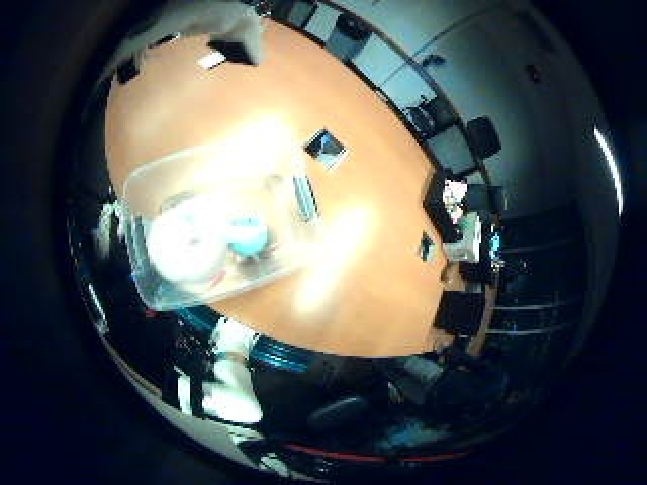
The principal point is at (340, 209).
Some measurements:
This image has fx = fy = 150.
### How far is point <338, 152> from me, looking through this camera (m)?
~0.619 m

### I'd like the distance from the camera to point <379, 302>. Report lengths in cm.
~57.9 cm

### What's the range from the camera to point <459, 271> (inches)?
~40.3 in

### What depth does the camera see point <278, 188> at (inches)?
~18.2 in

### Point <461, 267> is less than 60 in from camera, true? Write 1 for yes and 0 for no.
1

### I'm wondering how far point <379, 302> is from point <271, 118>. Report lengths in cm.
~87.4 cm

